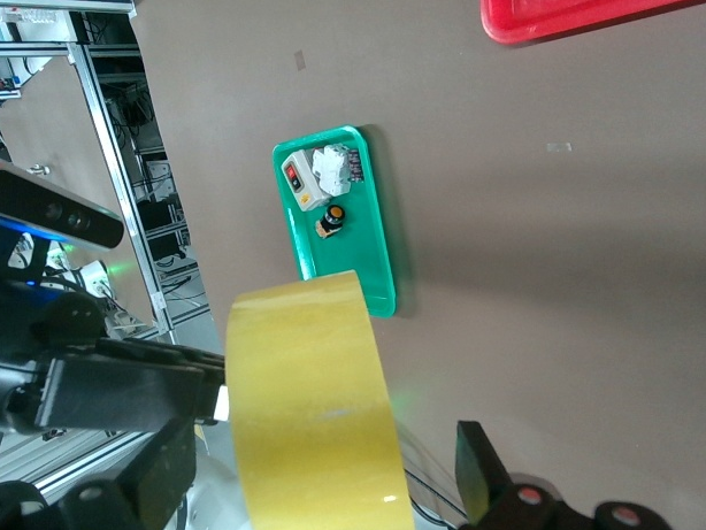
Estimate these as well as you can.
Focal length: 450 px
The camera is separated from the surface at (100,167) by 1915mm.
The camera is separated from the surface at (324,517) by 145mm.
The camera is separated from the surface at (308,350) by 160mm.
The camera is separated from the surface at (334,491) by 145mm.
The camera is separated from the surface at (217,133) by 1082mm.
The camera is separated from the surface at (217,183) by 1166mm.
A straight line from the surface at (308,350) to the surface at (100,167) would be 2104mm long.
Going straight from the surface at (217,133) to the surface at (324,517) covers 1068mm.
